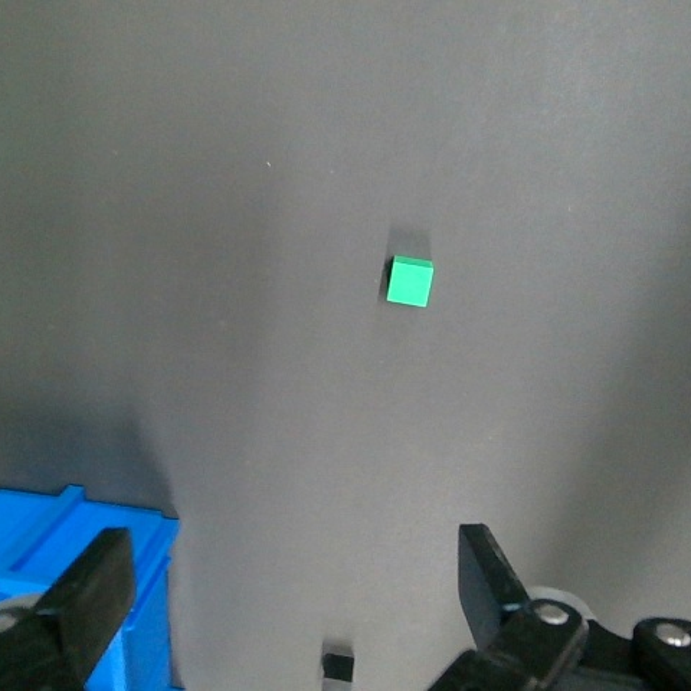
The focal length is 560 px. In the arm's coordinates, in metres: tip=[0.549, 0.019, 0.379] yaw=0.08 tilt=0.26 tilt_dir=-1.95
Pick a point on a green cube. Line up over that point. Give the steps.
Green cube: pixel (409, 281)
Where the gripper would land: (368, 289)
Gap right in the picture ≈ 0.037 m
Gap up in the picture ≈ 0.015 m
Picture right, in the arm's axes = (cos(yaw), sin(yaw)) = (cos(0.08), sin(0.08)) = (0.997, 0.080)
Picture up, in the arm's axes = (-sin(yaw), cos(yaw)) = (-0.080, 0.997)
Move = gap right × picture right + gap up × picture up = 0.037 × (0.997, 0.080) + 0.015 × (-0.080, 0.997) = (0.036, 0.018) m
Target = tip + move = (0.549, 0.019) + (0.036, 0.018) = (0.585, 0.037) m
Distance to move = √(0.036² + 0.018²) = 0.040 m
Lined up already (within 0.02 m)? 0.040 ≥ 0.02, so no
